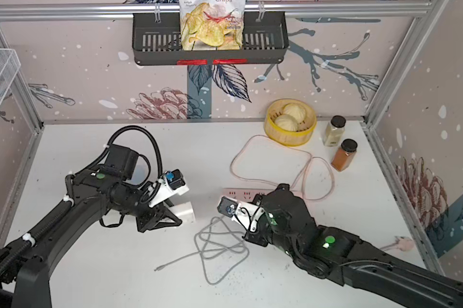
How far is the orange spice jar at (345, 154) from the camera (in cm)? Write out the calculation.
Opposite edges: (337, 169), (353, 138)
Physical span ≈ 10.5 cm
Apparent span = √((353 - 337)² + (169 - 138)²) = 35 px
Focal length ≈ 350 px
Depth = focal length · physical span / apparent span = 350 · 10.5 / 35 = 105.0 cm
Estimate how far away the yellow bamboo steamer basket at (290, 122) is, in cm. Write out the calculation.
Opposite edges: (264, 122), (316, 122)
Physical span ≈ 17.9 cm
Apparent span = 316 - 264 = 52 px
Depth = focal length · physical span / apparent span = 350 · 17.9 / 52 = 120.5 cm
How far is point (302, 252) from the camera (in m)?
0.594
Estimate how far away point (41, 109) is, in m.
1.241
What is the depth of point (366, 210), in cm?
100.5
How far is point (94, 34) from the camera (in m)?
1.051
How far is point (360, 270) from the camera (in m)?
0.525
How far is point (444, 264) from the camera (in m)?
0.935
